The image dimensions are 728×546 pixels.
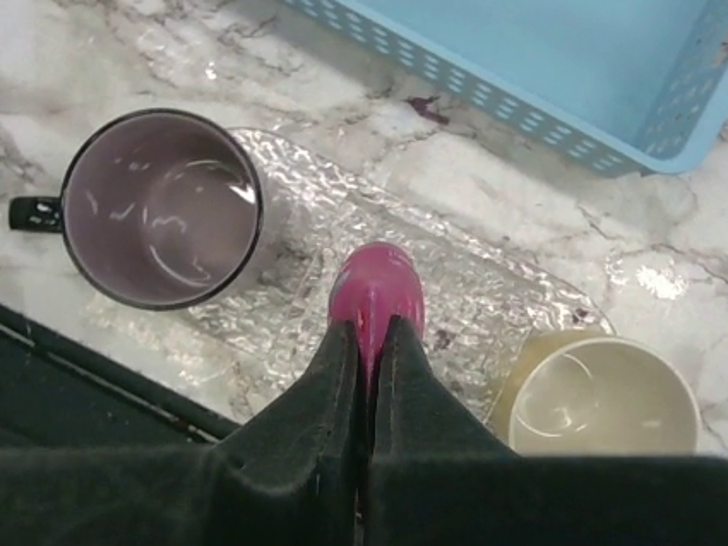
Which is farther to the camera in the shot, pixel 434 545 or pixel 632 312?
pixel 632 312

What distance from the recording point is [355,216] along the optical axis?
384mm

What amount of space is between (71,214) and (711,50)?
1.047ft

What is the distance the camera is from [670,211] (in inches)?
14.80

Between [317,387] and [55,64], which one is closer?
[317,387]

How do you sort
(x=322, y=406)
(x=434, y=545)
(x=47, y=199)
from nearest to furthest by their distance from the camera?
(x=434, y=545) → (x=322, y=406) → (x=47, y=199)

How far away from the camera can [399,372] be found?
0.357 feet

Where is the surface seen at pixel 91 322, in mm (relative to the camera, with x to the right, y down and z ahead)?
(-154, 28, 391)

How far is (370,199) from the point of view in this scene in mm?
384

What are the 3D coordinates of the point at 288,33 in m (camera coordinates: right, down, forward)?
(-0.043, -0.139, 0.387)

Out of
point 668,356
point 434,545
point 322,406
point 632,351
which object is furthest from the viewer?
point 668,356

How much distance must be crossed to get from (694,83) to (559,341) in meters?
0.155

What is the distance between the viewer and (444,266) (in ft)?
1.250

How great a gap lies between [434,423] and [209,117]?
0.335 meters

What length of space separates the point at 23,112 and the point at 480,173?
266 mm

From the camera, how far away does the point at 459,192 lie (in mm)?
382

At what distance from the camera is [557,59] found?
1.238 ft

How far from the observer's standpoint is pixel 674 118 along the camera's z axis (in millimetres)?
326

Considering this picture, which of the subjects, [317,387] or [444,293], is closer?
[317,387]

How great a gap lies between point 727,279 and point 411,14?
238mm

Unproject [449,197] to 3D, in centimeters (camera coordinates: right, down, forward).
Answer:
(4.9, -4.3, 38.2)

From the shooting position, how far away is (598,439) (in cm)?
36.7

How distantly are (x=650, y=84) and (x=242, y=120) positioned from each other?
0.236m
